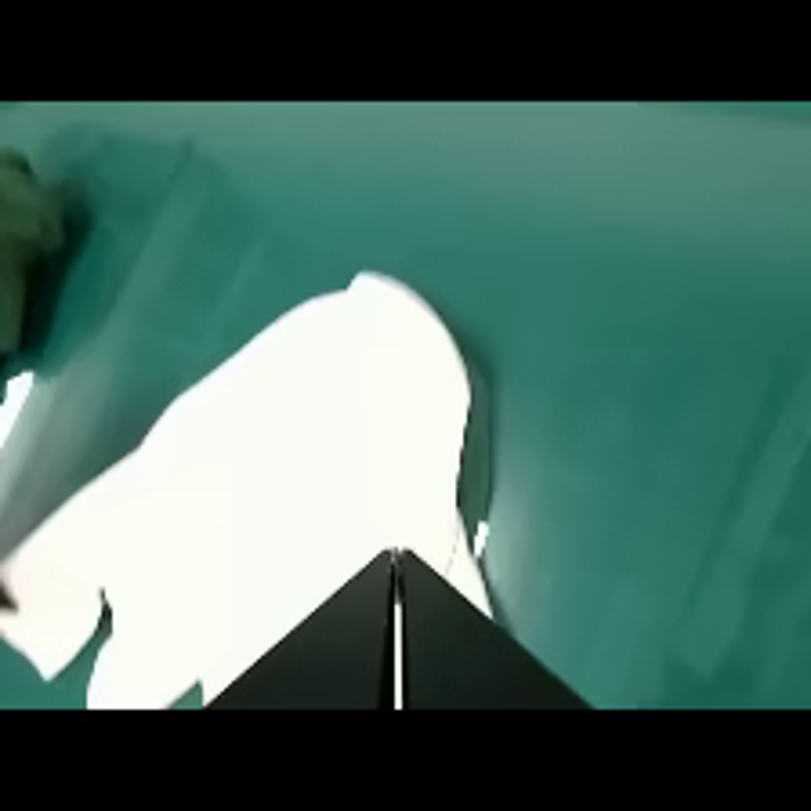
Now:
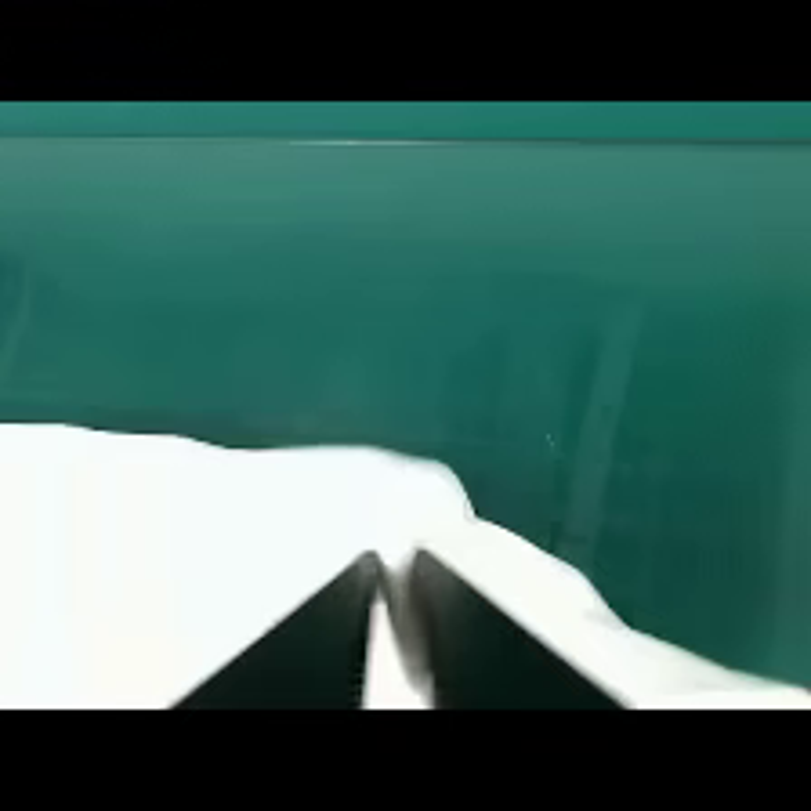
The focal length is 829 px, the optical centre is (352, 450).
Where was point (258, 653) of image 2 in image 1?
on the gripper
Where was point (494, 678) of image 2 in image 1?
on the gripper
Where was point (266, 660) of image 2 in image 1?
on the gripper
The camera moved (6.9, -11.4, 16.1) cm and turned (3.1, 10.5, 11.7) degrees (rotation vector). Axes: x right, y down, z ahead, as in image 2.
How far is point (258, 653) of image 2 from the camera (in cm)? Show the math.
Match in image 1: it moves with the camera, so can't triangulate
Depth by eye ≈ 11.8 cm
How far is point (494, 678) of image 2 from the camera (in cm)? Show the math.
Match in image 1: it moves with the camera, so can't triangulate
Depth by eye ≈ 10.9 cm
